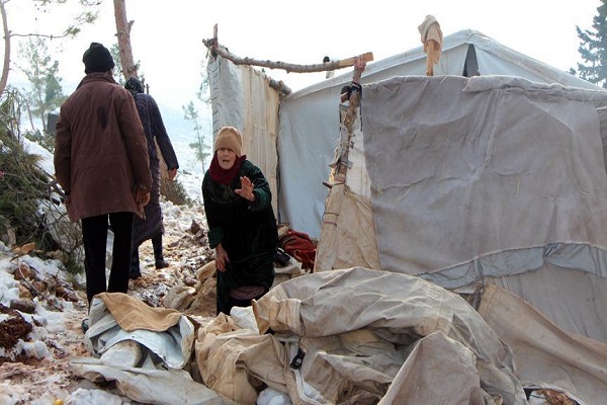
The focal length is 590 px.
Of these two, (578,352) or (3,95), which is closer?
(578,352)

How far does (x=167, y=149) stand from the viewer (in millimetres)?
4527

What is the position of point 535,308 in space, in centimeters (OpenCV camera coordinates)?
(122, 55, 307)

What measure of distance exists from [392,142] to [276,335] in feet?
5.17

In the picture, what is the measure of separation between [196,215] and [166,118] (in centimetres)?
4667

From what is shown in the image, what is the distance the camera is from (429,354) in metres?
1.94

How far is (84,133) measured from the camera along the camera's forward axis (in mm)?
3213

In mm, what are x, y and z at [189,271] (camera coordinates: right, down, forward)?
(-1010, 615, 5199)

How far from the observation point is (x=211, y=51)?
16.5 feet

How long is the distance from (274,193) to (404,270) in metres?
2.86

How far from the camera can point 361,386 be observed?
83.8 inches

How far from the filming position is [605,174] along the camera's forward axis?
329 cm

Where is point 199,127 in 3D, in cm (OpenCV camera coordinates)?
(-592, -431, 3347)

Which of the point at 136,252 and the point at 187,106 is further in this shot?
the point at 187,106

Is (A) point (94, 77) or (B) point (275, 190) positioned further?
(B) point (275, 190)

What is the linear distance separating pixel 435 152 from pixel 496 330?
1.06 meters

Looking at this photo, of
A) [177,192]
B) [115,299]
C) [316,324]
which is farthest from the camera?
[177,192]

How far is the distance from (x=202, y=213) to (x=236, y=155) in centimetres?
559

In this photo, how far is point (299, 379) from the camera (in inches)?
87.2

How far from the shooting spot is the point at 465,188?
10.8 ft

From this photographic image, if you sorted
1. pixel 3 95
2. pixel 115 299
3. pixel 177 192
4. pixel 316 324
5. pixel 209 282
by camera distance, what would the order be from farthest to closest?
pixel 177 192 → pixel 3 95 → pixel 209 282 → pixel 115 299 → pixel 316 324

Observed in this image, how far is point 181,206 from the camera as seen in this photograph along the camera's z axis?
8.95 meters

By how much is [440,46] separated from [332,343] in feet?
7.87
